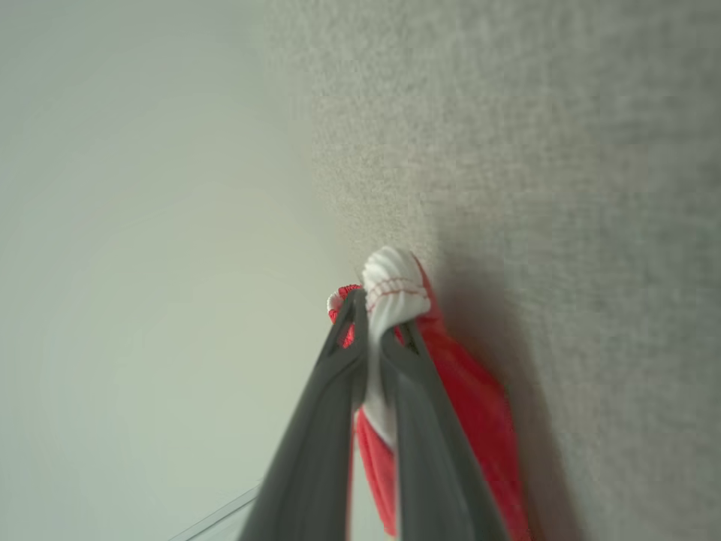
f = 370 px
Need depth of the spot at pixel x=47, y=25 from the camera. (Unit: millimeters) A rough figure will do. Answer in a sentence.
The spot at pixel x=47, y=25 sits about 422 mm away.
Need depth of the spot at pixel x=187, y=351 from the camera. (Unit: millimeters) A rough figure will do. Answer in a sentence.
The spot at pixel x=187, y=351 sits about 593 mm away.
Need depth of the spot at pixel x=715, y=288 from the camera. (Unit: millimeters) A rough figure will do. Answer in a sentence.
The spot at pixel x=715, y=288 sits about 51 mm away.
Need depth of the spot at pixel x=87, y=244 from the camera. (Unit: millimeters) A rough figure will do. Answer in a sentence.
The spot at pixel x=87, y=244 sits about 502 mm away.
Need depth of the spot at pixel x=156, y=267 from the camera. (Unit: millimeters) A rough figure will do. Answer in a sentence.
The spot at pixel x=156, y=267 sits about 543 mm away.
